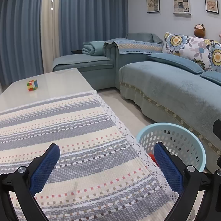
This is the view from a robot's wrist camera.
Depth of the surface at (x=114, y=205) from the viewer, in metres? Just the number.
0.156
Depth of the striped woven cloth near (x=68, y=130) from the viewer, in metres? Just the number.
0.326
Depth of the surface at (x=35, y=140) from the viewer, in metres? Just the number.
0.282
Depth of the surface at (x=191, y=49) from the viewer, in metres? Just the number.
0.910
